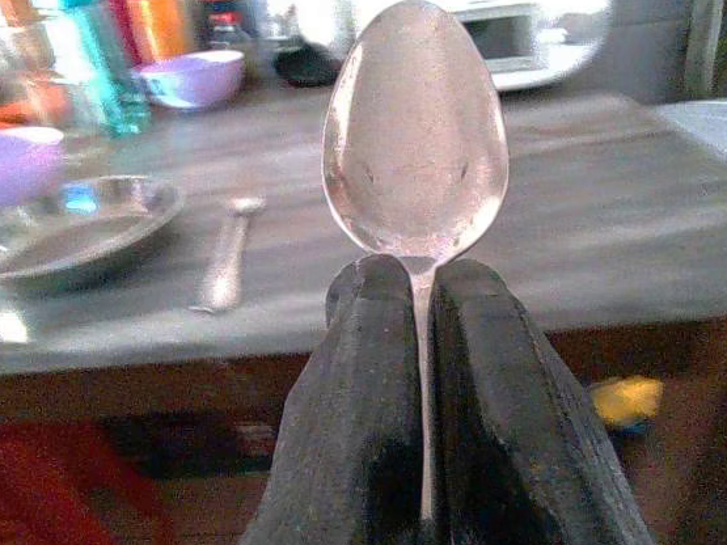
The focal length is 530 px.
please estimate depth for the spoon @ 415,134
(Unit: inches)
4.7 in
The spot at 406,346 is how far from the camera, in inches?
2.7 in
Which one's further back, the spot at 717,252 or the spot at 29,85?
The spot at 29,85
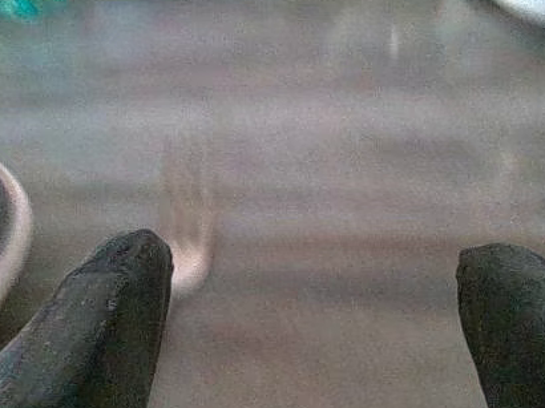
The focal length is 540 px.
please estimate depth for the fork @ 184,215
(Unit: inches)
7.5 in
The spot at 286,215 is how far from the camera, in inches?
7.5 in
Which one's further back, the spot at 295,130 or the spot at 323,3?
The spot at 323,3
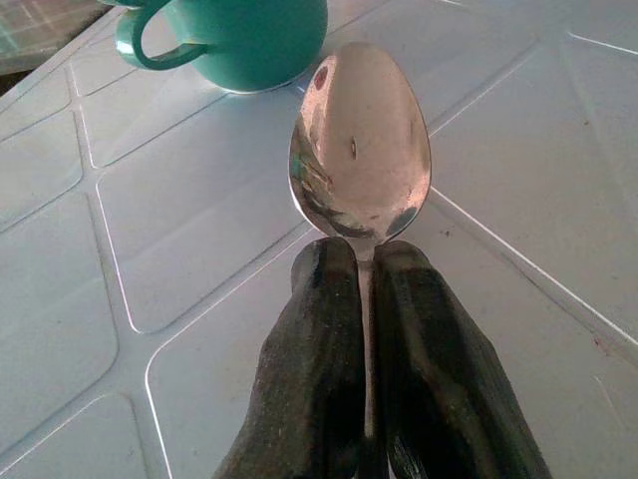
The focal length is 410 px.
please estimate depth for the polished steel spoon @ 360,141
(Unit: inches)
4.5 in
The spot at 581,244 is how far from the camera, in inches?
4.3 in
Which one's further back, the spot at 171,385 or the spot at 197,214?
The spot at 197,214
